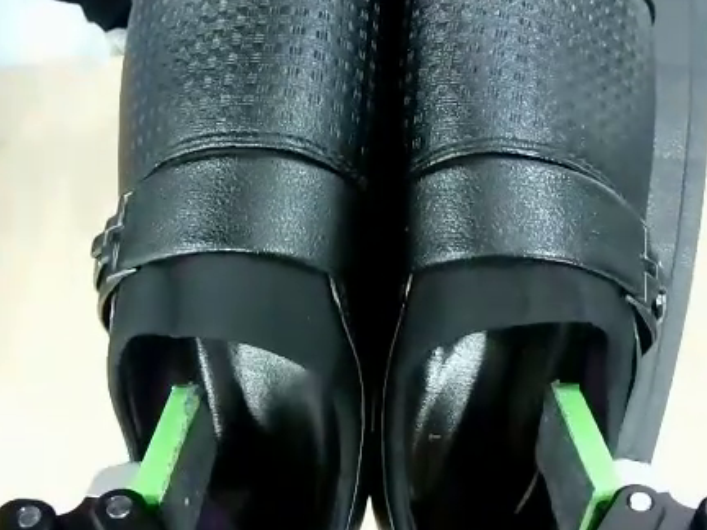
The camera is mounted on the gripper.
I'd like the distance from the camera to the surface at <567, 188>. It's about 109 mm away.
What's the camera depth reading for the surface at <169, 239>? Close to 108 mm.
The surface at <58, 20> is how far from the camera? About 1051 mm from the camera.
Which is nearer to us in this shot, the surface at <228, 275> or the surface at <265, 67>? the surface at <228, 275>
The surface at <485, 4> — depth? Approximately 128 mm.
The surface at <699, 118> closer than 500 mm to the lens? yes
